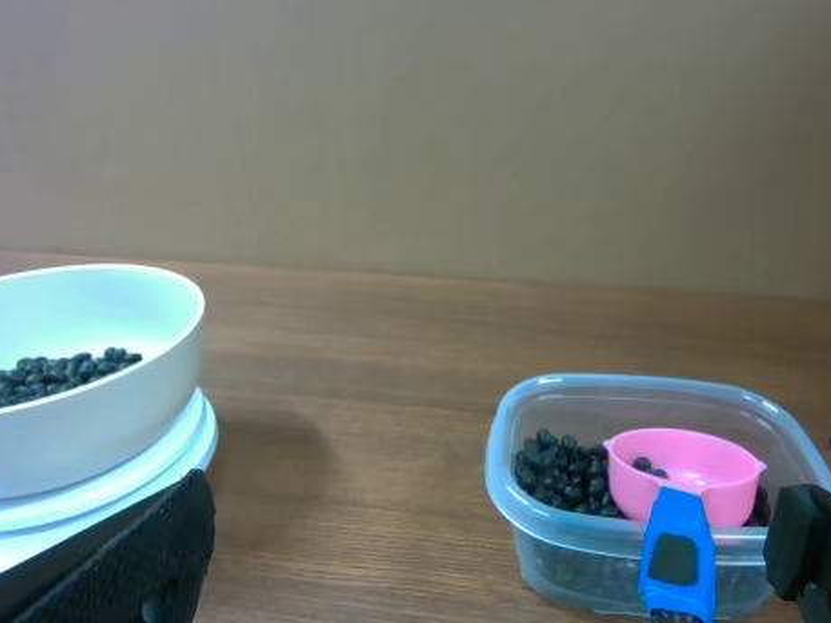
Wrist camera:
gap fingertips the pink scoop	259 millimetres
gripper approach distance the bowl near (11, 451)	130 millimetres
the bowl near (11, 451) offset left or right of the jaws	Left: 214 millimetres
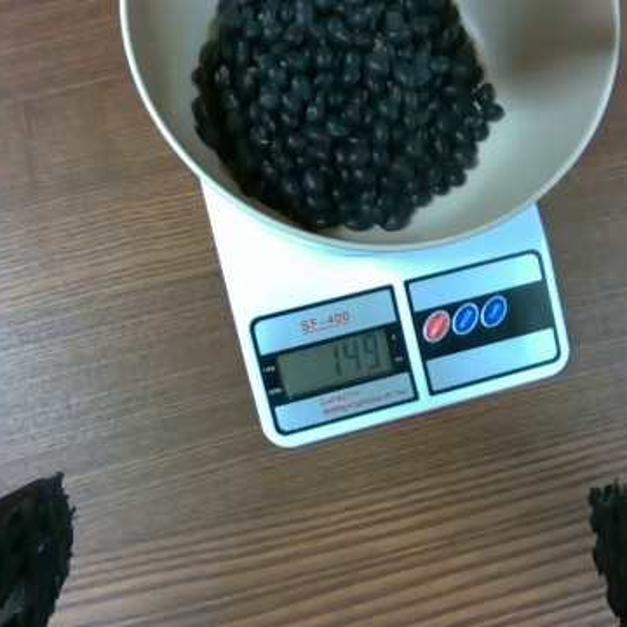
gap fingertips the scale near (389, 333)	171 millimetres
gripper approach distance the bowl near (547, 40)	181 millimetres
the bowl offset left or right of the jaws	Right: 81 millimetres
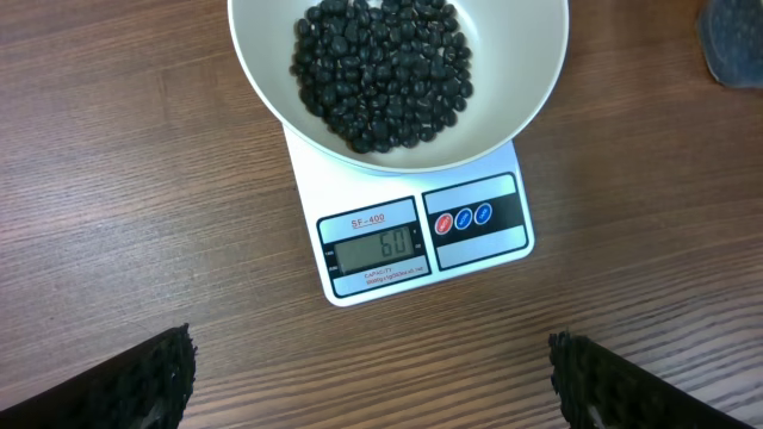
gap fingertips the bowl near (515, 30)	212 millimetres
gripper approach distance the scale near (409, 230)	161 millimetres
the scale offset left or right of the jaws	Right: 18 millimetres
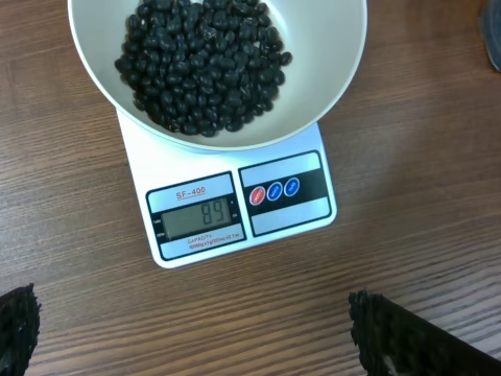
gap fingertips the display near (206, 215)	167 millimetres
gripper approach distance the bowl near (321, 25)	182 millimetres
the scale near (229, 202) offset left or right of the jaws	Right: 20 millimetres
